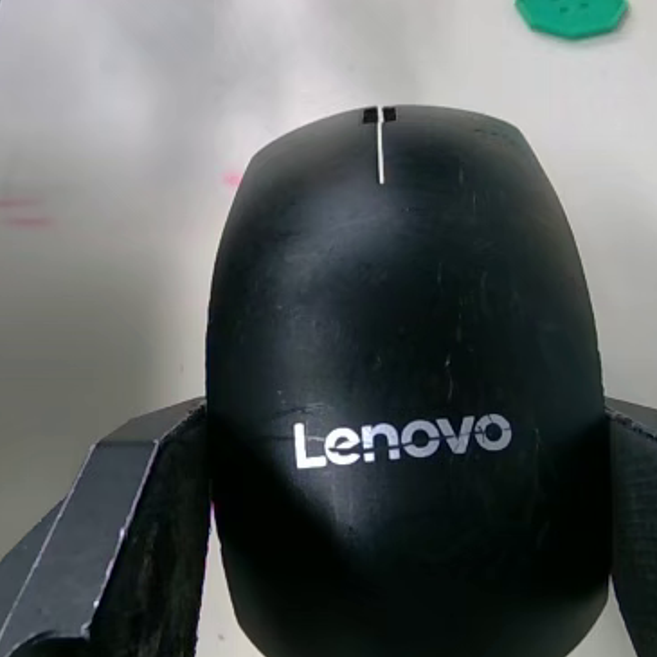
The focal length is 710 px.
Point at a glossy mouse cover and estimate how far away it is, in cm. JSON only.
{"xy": [411, 450], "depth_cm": 8.6}
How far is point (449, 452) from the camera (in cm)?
8.6
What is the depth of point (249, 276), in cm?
10.4
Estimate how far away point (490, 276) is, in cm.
9.6
